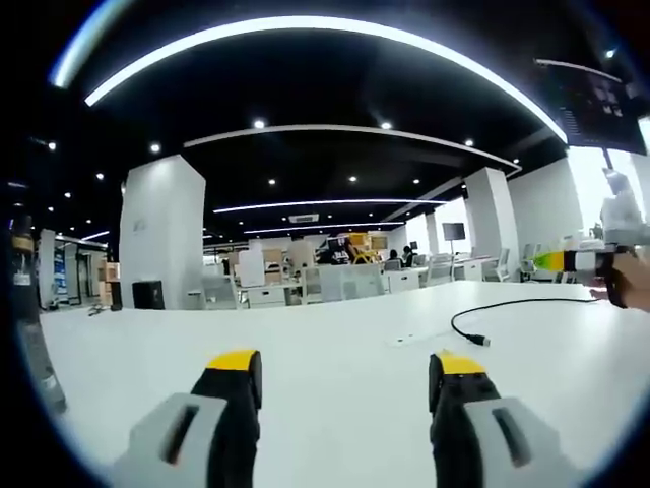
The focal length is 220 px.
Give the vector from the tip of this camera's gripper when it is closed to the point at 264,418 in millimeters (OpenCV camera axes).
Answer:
(-85, 143, 55)

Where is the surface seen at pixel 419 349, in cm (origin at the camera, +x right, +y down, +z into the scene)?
(14.7, 18.2, 34.7)

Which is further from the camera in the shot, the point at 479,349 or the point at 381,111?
the point at 381,111

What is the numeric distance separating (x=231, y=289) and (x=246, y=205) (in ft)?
10.659

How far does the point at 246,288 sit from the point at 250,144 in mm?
2254

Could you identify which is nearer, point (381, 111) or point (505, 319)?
point (505, 319)

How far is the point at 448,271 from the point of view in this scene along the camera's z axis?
258.4 centimetres

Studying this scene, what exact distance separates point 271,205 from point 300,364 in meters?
4.865

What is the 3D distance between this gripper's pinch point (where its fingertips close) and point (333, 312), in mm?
649

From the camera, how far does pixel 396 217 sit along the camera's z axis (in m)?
5.743

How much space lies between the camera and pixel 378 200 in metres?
5.213

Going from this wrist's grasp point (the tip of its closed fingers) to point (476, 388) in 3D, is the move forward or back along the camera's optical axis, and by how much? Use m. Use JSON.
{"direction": "back", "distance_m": 0.061}

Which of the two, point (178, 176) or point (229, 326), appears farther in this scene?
point (178, 176)

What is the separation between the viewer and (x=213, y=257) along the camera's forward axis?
5.154 metres

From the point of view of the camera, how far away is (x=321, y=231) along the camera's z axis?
18.391 feet

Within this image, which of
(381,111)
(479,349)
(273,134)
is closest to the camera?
(479,349)

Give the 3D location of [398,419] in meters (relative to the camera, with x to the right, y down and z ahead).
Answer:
(0.062, 0.179, 0.169)

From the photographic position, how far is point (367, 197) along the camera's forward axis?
5.556 metres

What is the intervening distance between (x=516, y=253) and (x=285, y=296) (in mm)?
4251

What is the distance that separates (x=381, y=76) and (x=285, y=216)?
4.175 meters

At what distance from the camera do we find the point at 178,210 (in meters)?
2.094

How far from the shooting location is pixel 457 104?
83.41 inches

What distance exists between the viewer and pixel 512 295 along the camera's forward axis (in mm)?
546

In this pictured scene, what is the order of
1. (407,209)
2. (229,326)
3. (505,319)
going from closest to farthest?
(505,319), (229,326), (407,209)

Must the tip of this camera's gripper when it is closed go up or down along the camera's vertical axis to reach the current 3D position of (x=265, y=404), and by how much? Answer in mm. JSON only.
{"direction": "down", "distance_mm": 146}

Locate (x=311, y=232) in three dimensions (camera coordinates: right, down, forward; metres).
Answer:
(-0.765, -0.470, 5.565)

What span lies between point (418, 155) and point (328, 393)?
4.155 meters
